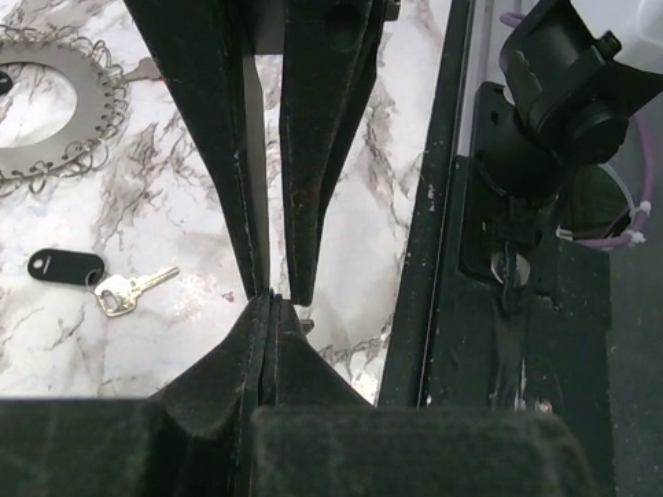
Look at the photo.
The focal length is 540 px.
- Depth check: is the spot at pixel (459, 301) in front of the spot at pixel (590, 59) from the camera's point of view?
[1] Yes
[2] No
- [2]
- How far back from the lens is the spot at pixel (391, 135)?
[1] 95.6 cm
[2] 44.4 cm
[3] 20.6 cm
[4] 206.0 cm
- [2]
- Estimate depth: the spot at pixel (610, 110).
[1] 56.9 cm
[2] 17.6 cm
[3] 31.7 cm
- [3]
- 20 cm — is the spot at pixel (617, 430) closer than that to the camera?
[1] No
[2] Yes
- [1]
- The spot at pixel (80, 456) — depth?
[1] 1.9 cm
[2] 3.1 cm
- [2]
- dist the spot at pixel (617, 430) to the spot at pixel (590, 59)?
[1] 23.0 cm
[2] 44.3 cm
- [1]
